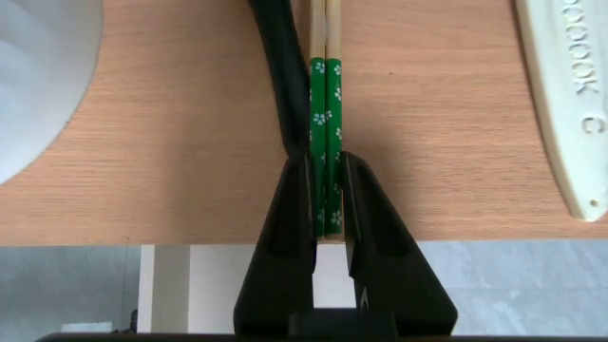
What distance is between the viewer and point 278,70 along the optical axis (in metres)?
0.14

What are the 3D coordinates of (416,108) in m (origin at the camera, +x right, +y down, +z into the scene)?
(0.056, -0.031, 0.153)

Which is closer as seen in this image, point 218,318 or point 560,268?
point 218,318

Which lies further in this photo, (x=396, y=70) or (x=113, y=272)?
(x=113, y=272)

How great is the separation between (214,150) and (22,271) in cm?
109.7

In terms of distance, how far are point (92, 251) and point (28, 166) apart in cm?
91.7

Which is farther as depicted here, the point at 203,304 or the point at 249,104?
the point at 203,304

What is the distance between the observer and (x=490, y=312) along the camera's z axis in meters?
0.86

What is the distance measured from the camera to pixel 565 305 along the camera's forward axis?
86.2 centimetres

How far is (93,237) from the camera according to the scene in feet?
0.46

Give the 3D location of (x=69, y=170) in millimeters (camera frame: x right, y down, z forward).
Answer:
(-110, 0, 145)

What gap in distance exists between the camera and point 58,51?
129 millimetres

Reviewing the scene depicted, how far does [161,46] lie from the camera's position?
158mm

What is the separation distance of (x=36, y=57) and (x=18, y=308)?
110.8 cm

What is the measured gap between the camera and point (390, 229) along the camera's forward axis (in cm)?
9.2

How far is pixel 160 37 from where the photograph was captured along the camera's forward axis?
0.16 meters

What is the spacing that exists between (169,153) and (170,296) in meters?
0.38

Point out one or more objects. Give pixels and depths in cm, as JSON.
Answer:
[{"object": "chopsticks", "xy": [326, 95], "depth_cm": 14.3}]
